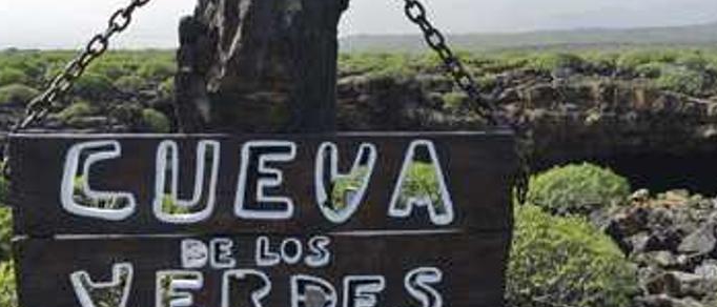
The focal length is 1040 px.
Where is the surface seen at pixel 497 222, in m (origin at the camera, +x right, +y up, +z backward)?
(0.53, -0.26, -3.90)

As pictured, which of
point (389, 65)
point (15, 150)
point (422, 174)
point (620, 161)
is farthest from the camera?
point (389, 65)

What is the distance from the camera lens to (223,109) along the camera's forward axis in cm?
400

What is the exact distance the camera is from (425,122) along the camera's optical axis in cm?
2337

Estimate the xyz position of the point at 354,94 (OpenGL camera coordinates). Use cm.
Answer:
(-8, 140, -2449)

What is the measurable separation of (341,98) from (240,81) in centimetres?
2058

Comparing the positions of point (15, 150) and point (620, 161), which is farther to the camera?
point (620, 161)

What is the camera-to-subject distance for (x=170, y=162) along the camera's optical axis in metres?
3.66

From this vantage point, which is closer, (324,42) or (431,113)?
(324,42)

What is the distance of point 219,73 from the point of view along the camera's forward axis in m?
3.98

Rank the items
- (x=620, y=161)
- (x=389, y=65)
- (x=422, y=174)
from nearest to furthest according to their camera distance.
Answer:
(x=422, y=174), (x=620, y=161), (x=389, y=65)

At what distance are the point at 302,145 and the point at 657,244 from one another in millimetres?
6584

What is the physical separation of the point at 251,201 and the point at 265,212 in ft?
0.21

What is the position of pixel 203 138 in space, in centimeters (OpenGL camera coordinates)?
(-55, 5, -368)

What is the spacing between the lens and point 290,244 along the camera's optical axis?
3.80 metres

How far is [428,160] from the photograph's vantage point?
397 cm

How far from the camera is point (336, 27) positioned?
4242 mm

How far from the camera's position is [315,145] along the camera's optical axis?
12.2 ft

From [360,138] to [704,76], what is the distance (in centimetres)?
2838

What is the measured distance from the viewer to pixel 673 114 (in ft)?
75.8

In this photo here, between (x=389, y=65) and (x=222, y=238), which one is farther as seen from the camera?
(x=389, y=65)

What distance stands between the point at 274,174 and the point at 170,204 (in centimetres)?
171

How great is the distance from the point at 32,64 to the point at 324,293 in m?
34.5
